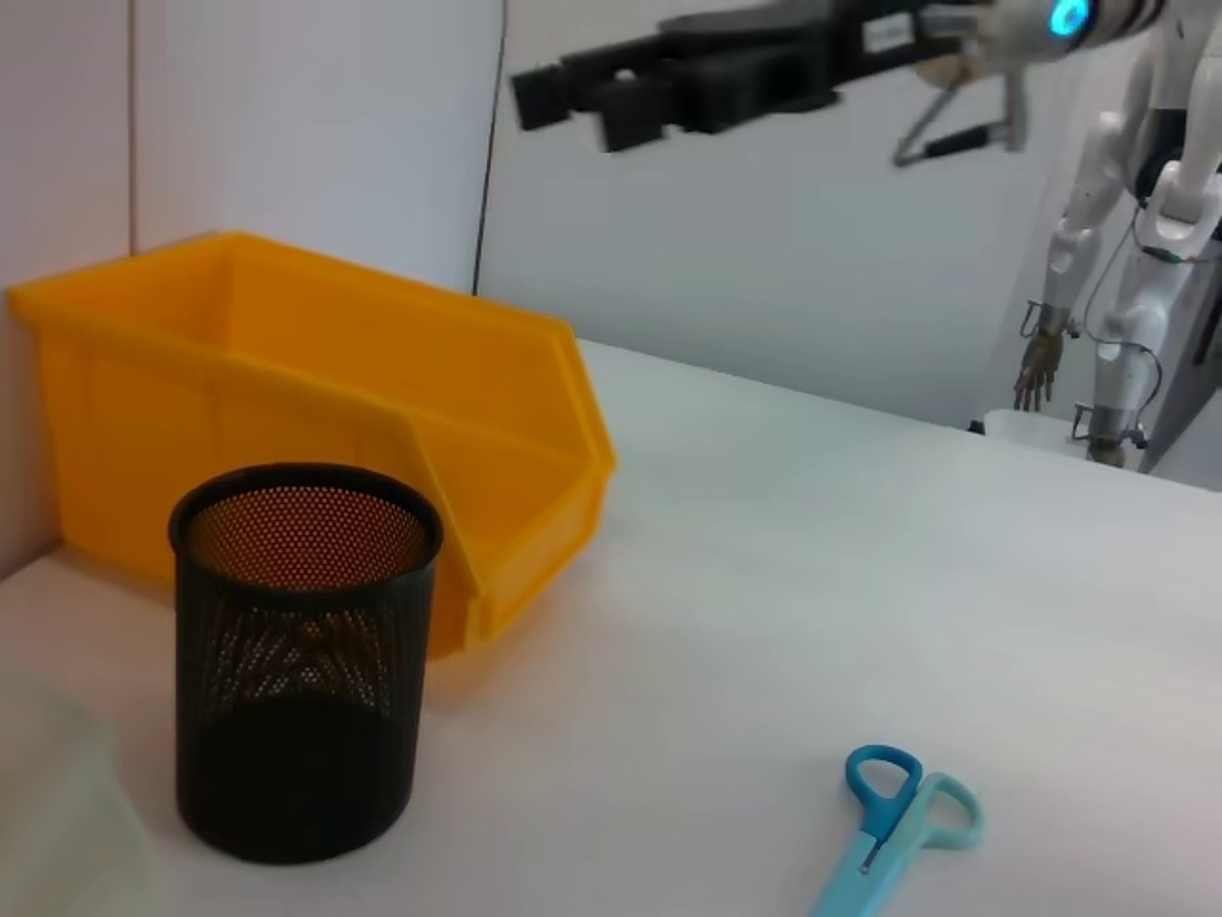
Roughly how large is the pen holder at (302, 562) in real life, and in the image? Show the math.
True size ≈ 12.7 cm
Edge pixels: (305, 465), (305, 860)
Apparent size = 860 - 465 = 395 px
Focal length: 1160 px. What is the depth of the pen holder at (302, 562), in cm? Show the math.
Distance = focal length × true size / apparent size = 1160 × 12.7 / 395 = 37.3 cm
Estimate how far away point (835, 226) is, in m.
0.831
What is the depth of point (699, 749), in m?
0.453
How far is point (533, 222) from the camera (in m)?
0.890
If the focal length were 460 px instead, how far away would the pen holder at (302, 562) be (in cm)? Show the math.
Distance = focal length × true size / apparent size = 460 × 12.7 / 395 = 14.8 cm
